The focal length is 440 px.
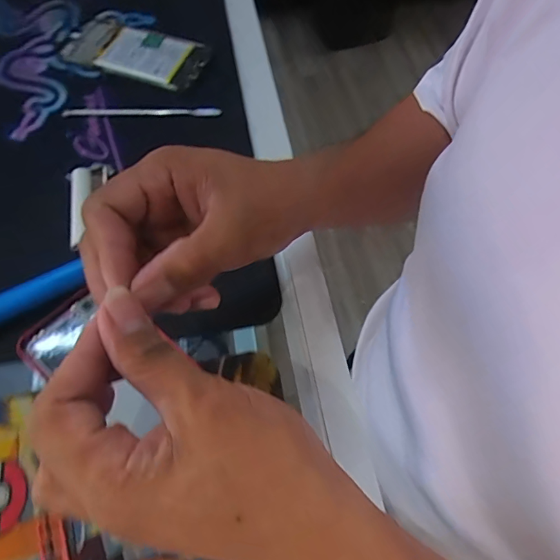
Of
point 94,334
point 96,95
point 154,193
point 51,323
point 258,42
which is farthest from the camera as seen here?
point 258,42

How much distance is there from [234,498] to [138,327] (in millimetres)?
78

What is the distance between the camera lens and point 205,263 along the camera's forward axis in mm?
202

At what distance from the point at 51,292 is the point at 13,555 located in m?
0.162

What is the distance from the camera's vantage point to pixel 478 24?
0.306 metres

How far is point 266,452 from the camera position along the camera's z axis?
0.539 ft

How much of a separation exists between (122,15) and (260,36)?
15.2 cm

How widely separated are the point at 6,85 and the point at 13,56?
1.42 inches

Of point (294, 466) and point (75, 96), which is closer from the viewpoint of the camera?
point (294, 466)

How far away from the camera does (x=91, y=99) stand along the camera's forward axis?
0.421 meters

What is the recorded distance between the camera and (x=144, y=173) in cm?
21.3

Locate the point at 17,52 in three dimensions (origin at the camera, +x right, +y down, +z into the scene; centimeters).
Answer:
(-26.2, -22.6, 43.7)

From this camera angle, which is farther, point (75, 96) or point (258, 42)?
point (258, 42)

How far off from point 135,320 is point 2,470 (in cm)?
17.2

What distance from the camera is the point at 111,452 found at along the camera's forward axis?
0.535 feet

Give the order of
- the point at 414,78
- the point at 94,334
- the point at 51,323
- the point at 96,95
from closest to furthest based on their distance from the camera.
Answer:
the point at 94,334 < the point at 51,323 < the point at 96,95 < the point at 414,78

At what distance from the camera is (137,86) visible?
1.385 ft

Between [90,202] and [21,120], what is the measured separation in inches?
10.59

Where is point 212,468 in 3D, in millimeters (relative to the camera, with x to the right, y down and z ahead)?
(-24, 68, 158)

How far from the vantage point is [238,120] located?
44.8 centimetres

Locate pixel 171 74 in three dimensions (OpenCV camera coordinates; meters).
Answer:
(-0.108, -0.203, 0.434)

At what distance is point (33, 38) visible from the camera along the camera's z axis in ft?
1.469

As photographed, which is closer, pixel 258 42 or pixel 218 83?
pixel 218 83
